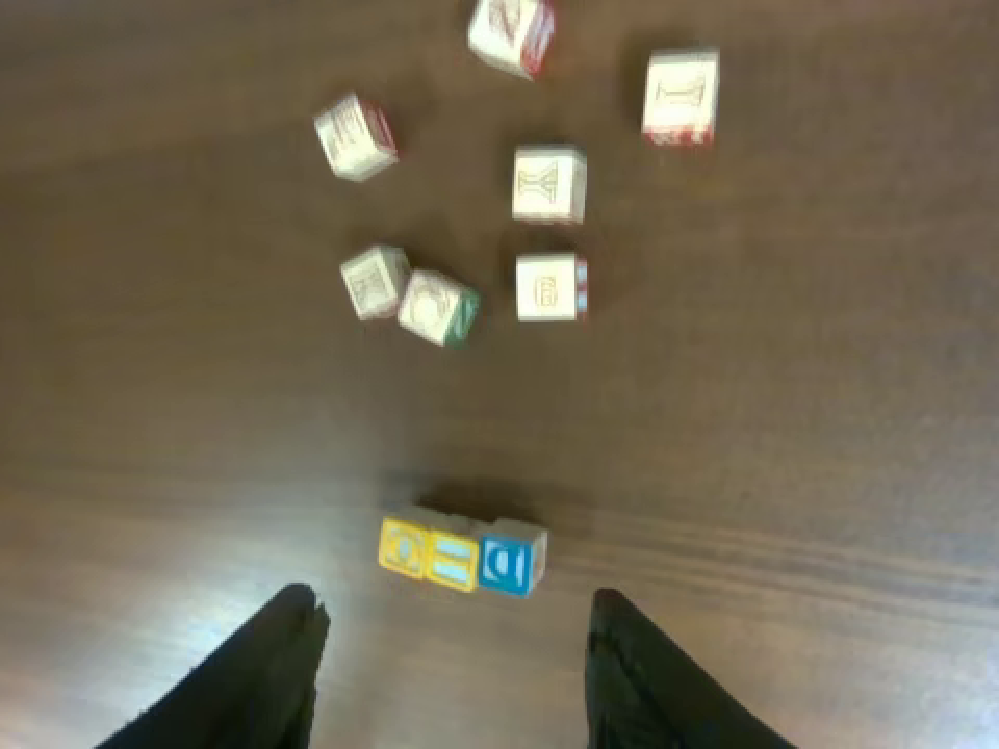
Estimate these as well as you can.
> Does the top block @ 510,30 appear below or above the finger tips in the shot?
In the shot, the top block @ 510,30 is above the finger tips.
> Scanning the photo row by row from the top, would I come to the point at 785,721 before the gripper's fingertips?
No.
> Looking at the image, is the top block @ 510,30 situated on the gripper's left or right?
The side of the gripper that the top block @ 510,30 is on is the right.
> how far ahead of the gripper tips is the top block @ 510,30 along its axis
Only counting the approach direction, the top block @ 510,30 is forward of the fingertip plane by 0.301m.
